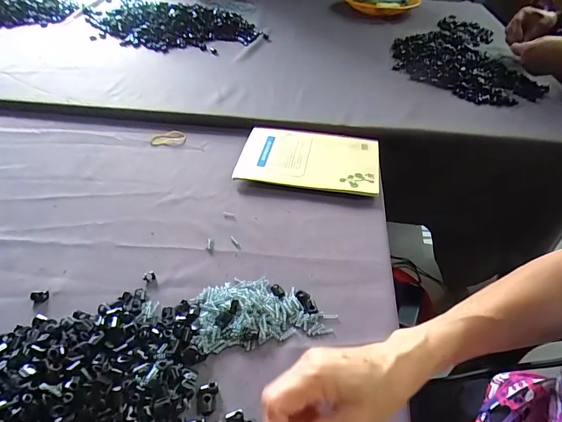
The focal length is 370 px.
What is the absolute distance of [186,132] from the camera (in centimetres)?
64.7

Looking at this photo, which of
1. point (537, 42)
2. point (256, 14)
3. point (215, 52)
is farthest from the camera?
point (256, 14)

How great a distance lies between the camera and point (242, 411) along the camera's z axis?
0.319m

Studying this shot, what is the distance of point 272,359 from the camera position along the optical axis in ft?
1.161

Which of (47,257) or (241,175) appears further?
(241,175)

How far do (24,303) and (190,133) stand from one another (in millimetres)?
347

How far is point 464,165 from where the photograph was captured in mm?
659

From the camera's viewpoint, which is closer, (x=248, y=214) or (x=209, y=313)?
(x=209, y=313)

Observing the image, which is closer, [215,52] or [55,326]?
[55,326]

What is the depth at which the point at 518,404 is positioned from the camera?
1.022ft

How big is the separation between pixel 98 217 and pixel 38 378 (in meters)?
0.224

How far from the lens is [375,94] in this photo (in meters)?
0.804

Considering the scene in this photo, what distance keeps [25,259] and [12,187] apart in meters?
0.151

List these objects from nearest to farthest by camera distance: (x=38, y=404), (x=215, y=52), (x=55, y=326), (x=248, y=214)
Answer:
(x=38, y=404)
(x=55, y=326)
(x=248, y=214)
(x=215, y=52)

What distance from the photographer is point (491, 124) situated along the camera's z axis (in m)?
0.612

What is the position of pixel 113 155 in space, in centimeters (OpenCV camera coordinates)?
(-25.7, -8.6, 60.2)

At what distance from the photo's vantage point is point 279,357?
35.5 cm

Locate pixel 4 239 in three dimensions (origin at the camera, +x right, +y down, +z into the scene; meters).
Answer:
(-0.329, 0.034, 0.477)

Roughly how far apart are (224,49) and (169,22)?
16.6cm

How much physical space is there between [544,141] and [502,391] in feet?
1.437

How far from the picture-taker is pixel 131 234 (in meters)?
0.476

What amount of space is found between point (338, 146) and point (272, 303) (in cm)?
30.4

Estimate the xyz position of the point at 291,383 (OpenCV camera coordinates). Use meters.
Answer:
(0.008, 0.123, 0.264)
